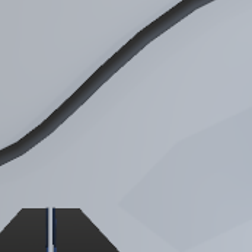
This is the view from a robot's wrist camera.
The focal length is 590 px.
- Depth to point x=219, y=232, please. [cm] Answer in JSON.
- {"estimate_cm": 27.3}
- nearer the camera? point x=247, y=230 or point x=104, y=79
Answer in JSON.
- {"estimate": "point x=104, y=79"}
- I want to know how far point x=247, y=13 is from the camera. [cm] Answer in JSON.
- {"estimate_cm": 24.1}
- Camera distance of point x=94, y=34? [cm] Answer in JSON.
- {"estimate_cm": 23.7}
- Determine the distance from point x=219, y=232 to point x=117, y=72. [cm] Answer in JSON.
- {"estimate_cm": 8.8}
